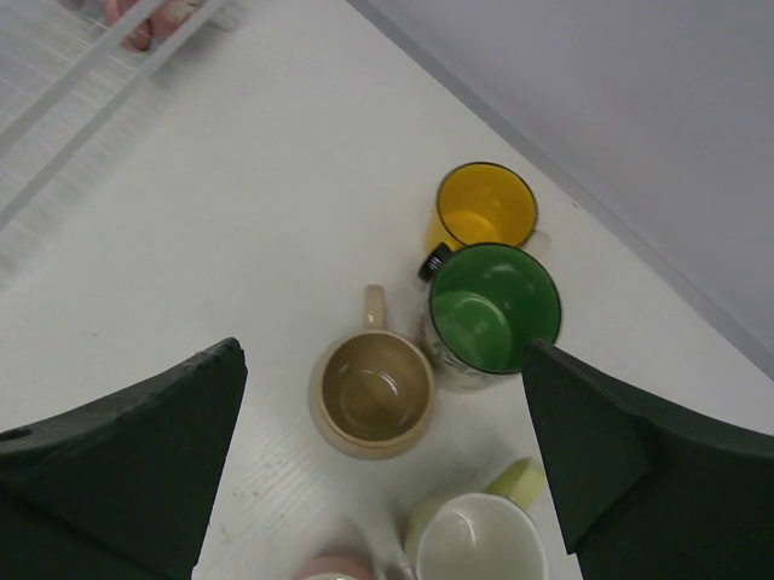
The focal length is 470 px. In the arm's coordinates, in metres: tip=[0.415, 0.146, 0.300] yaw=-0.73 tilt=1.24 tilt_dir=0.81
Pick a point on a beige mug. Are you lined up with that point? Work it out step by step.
Beige mug: at (371, 386)
Where the gripper would land if lowered straight down: (359, 422)
Gap right in the picture ≈ 0.010 m
Gap up in the picture ≈ 0.031 m
Picture right, in the arm's axes = (cos(yaw), sin(yaw)) = (cos(-0.73), sin(-0.73)) = (0.745, -0.667)
Picture up, in the arm's axes = (-sin(yaw), cos(yaw)) = (0.667, 0.745)
Move = gap right · picture right + gap up · picture up = 0.010 · (0.745, -0.667) + 0.031 · (0.667, 0.745) = (0.028, 0.016) m
Target = tip + move = (0.415, 0.146) + (0.028, 0.016) = (0.443, 0.162) m
Distance to move = √(0.028² + 0.016²) = 0.032 m
Lined up (within 0.02 m)? 0.032 ≥ 0.02, so no
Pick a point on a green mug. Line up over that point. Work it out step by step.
Green mug: at (492, 299)
Where the gripper would land if lowered straight down: (359, 422)
Gap right in the picture ≈ 0.121 m
Gap up in the picture ≈ 0.112 m
Picture right, in the arm's axes = (cos(yaw), sin(yaw)) = (cos(-0.73), sin(-0.73)) = (0.745, -0.667)
Picture up, in the arm's axes = (-sin(yaw), cos(yaw)) = (0.667, 0.745)
Move = gap right · picture right + gap up · picture up = 0.121 · (0.745, -0.667) + 0.112 · (0.667, 0.745) = (0.165, 0.003) m
Target = tip + move = (0.415, 0.146) + (0.165, 0.003) = (0.580, 0.149) m
Distance to move = √(0.165² + 0.003²) = 0.165 m
Lined up already (within 0.02 m)? 0.165 ≥ 0.02, so no
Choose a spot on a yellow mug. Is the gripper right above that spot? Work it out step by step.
Yellow mug: at (485, 204)
Where the gripper would land if lowered straight down: (359, 422)
Gap right in the picture ≈ 0.114 m
Gap up in the picture ≈ 0.200 m
Picture right, in the arm's axes = (cos(yaw), sin(yaw)) = (cos(-0.73), sin(-0.73)) = (0.745, -0.667)
Picture up, in the arm's axes = (-sin(yaw), cos(yaw)) = (0.667, 0.745)
Move = gap right · picture right + gap up · picture up = 0.114 · (0.745, -0.667) + 0.200 · (0.667, 0.745) = (0.218, 0.073) m
Target = tip + move = (0.415, 0.146) + (0.218, 0.073) = (0.633, 0.219) m
Distance to move = √(0.218² + 0.073²) = 0.230 m
Lined up (within 0.02 m)? 0.230 ≥ 0.02, so no
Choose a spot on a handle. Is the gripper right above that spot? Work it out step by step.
Handle: at (375, 293)
Where the gripper would land if lowered straight down: (359, 422)
Gap right in the picture ≈ 0.009 m
Gap up in the picture ≈ 0.097 m
Picture right, in the arm's axes = (cos(yaw), sin(yaw)) = (cos(-0.73), sin(-0.73)) = (0.745, -0.667)
Picture up, in the arm's axes = (-sin(yaw), cos(yaw)) = (0.667, 0.745)
Move = gap right · picture right + gap up · picture up = 0.009 · (0.745, -0.667) + 0.097 · (0.667, 0.745) = (0.071, 0.066) m
Target = tip + move = (0.415, 0.146) + (0.071, 0.066) = (0.486, 0.212) m
Distance to move = √(0.071² + 0.066²) = 0.097 m
Lined up (within 0.02 m)? 0.097 ≥ 0.02, so no
